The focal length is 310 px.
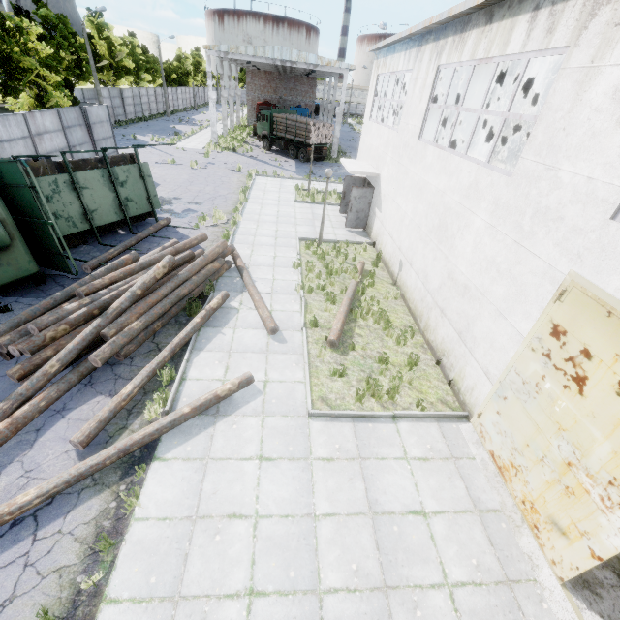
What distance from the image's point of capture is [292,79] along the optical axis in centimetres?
4694

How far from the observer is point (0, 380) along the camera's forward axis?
22.7 ft

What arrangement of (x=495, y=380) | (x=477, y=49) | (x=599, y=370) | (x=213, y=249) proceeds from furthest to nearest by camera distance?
(x=213, y=249) → (x=477, y=49) → (x=495, y=380) → (x=599, y=370)

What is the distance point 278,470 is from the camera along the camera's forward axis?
233 inches

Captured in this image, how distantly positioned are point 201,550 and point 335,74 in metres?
44.1

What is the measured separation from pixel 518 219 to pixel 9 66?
26.6m

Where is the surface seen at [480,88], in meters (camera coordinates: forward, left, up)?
(17.81, -9.82, 12.72)

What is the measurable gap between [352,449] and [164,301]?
6.35m

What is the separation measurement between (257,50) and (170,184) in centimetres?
1821

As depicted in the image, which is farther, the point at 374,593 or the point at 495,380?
the point at 495,380

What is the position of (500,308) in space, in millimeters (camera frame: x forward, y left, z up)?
(6457, -3965, 30)

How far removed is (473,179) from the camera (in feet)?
24.9

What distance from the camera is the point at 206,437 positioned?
6.32 m

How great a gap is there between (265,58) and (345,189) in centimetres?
2116

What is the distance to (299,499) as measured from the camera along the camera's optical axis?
18.2 ft

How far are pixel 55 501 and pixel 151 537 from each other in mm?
1787

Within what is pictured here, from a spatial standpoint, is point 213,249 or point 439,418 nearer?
point 439,418

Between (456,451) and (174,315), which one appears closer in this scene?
(456,451)

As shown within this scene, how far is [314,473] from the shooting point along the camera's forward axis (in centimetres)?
595

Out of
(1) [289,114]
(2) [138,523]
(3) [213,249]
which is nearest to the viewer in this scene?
(2) [138,523]

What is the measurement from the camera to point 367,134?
17.5 m

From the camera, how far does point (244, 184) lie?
2209 centimetres

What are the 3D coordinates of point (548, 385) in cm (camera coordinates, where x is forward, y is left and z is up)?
(519, -400, -126)
